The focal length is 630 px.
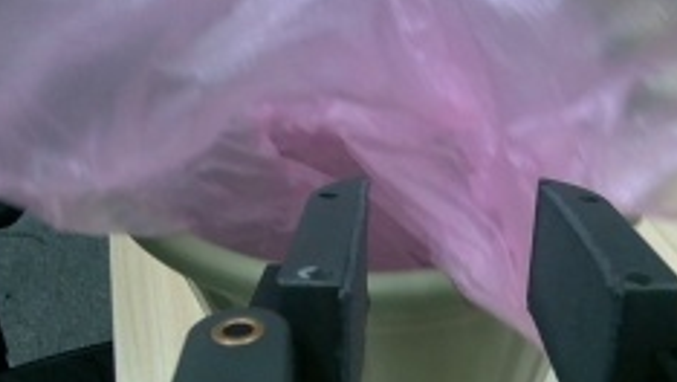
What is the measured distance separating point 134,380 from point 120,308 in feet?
0.192

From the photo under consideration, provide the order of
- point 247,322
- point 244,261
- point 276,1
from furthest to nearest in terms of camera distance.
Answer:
point 244,261 → point 276,1 → point 247,322

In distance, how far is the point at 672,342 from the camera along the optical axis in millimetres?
70

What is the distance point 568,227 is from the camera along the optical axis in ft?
0.280

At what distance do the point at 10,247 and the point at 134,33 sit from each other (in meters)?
1.513

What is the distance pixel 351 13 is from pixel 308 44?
1.1cm

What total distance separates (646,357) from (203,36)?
9.9 cm

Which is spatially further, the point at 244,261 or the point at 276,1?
the point at 244,261

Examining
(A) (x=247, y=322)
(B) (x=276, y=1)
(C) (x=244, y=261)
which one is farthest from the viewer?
(C) (x=244, y=261)

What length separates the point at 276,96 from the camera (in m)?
0.134

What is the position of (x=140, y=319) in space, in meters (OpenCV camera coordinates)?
(-0.125, 0.082, 0.413)

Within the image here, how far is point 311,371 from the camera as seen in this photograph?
77 mm

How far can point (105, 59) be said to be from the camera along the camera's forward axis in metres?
0.128

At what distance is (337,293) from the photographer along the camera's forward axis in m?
0.074

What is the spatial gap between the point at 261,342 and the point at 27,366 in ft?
1.730

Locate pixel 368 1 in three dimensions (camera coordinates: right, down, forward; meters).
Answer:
(0.006, -0.039, 0.130)

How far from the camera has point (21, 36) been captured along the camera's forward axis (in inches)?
4.95

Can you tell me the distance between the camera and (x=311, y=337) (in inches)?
2.99

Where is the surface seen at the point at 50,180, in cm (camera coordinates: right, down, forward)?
(-6.4, -0.2, 14.6)

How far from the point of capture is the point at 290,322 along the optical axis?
76 mm
